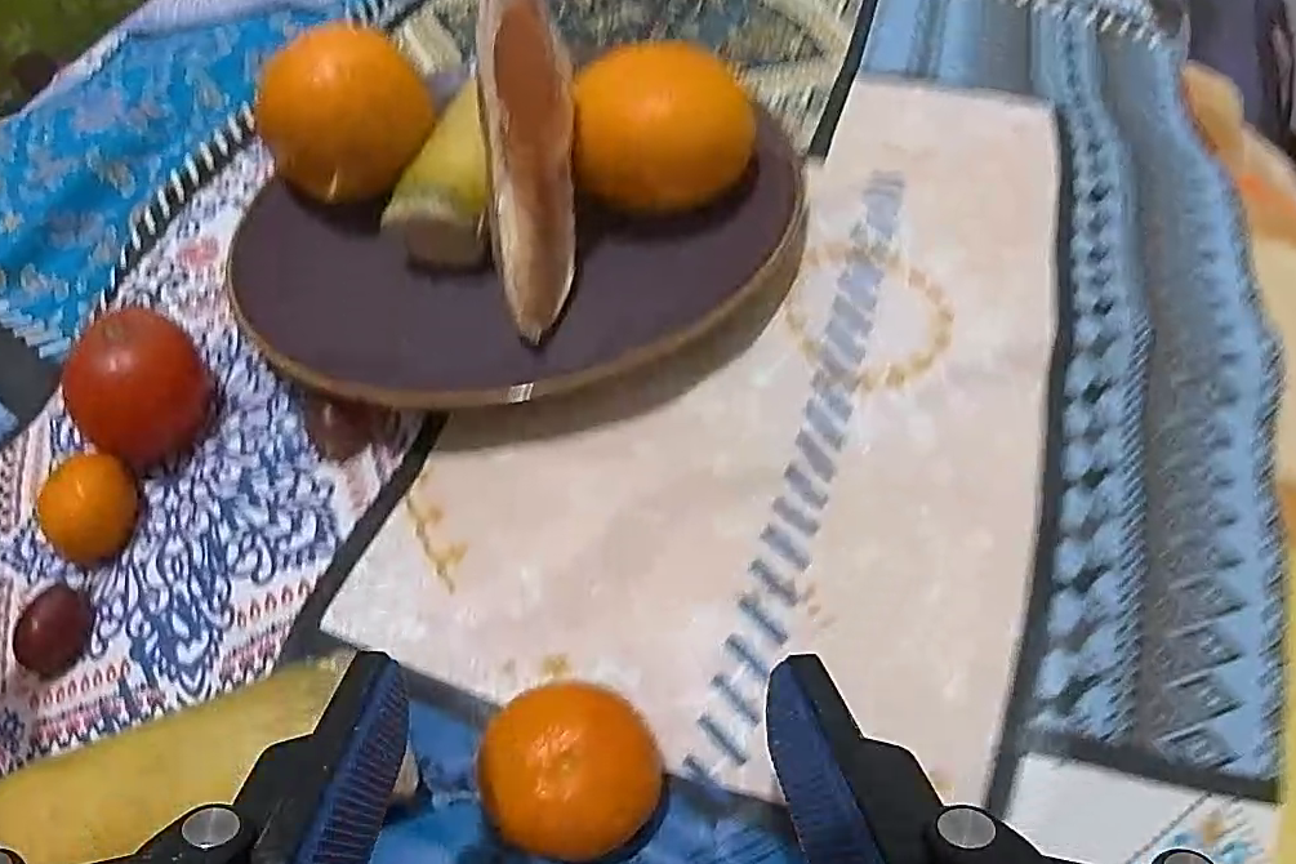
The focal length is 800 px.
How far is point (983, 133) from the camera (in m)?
0.265
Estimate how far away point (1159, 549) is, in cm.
17.4
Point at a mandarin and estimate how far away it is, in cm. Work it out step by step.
Location: (570, 767)
Edges: (479, 752), (663, 791)
Span in pixels = √((663 - 479)² + (791 - 752)²) = 188 px
Physical span ≈ 3.7 cm
Depth = focal length · physical span / span in pixels = 800 · 3.7 / 188 = 15.7 cm
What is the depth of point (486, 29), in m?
0.173
